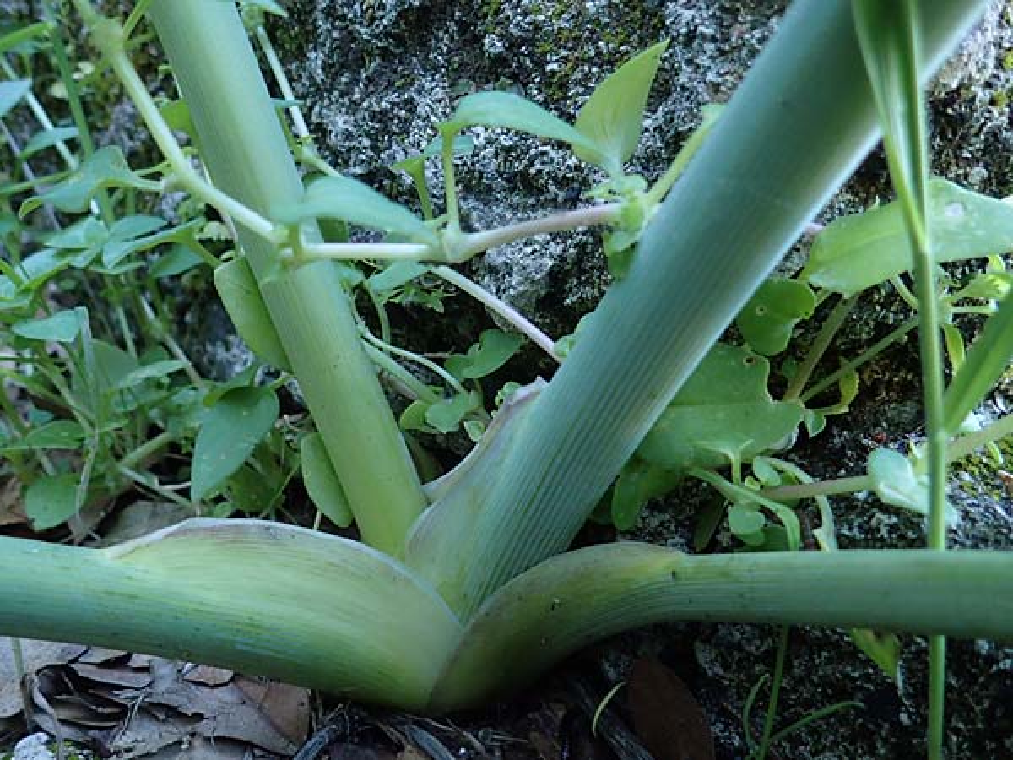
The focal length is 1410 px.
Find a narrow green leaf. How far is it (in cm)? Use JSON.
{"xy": [890, 245], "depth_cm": 28.3}
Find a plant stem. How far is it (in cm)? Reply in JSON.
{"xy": [532, 228], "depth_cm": 27.0}
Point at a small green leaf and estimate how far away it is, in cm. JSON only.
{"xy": [355, 208], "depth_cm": 24.7}
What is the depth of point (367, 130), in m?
0.39
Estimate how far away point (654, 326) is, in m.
0.27
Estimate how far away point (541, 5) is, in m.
0.36
